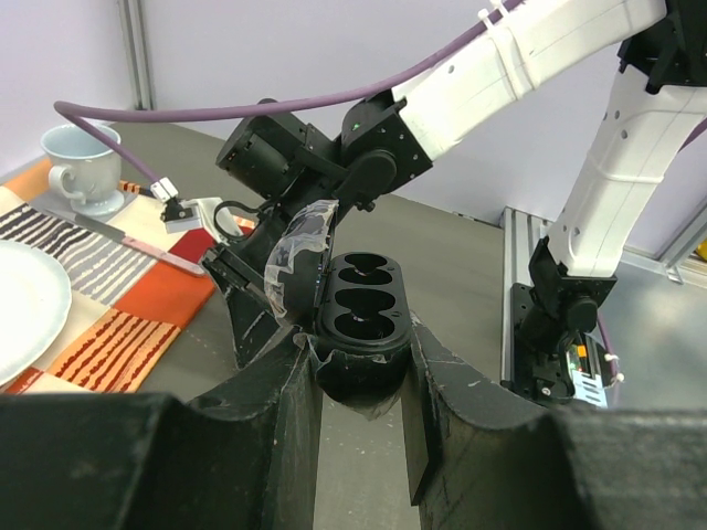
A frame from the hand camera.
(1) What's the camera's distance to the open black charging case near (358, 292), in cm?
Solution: roughly 12.6 centimetres
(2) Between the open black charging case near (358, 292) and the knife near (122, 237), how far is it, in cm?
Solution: roughly 52.0 centimetres
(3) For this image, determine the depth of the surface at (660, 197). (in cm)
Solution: roughly 70.8 centimetres
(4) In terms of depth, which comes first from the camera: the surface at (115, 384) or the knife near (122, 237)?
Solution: the surface at (115, 384)
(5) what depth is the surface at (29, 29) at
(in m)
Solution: roughly 0.591 metres
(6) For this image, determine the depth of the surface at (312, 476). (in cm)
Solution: roughly 10.1 centimetres
